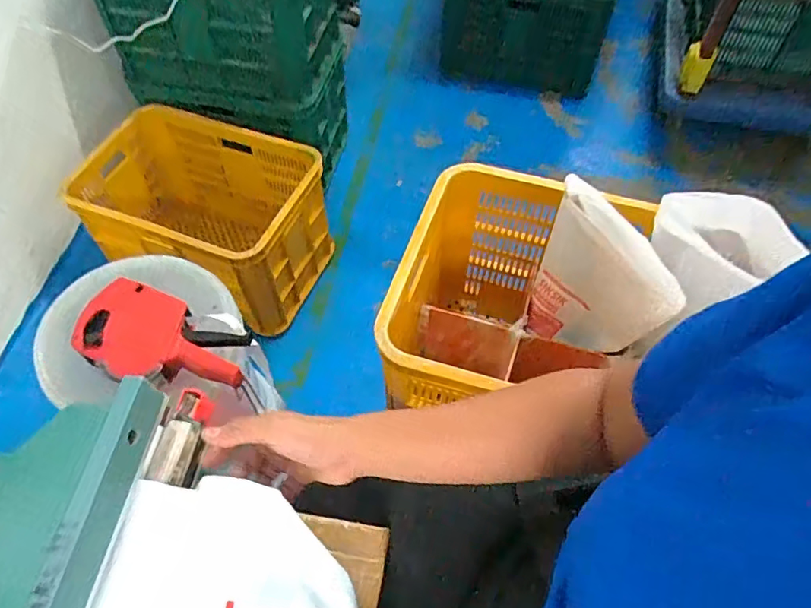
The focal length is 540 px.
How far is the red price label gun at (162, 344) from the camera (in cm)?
68.3
